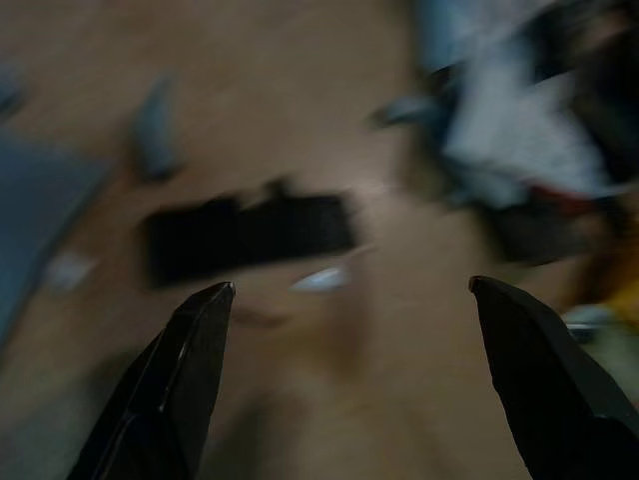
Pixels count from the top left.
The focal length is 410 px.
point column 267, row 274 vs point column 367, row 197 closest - Point column 267, row 274.
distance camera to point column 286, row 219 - 20.2 cm.
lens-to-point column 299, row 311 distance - 18.3 cm.
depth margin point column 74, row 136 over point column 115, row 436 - 10.9 cm.
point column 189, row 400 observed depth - 7.5 cm.
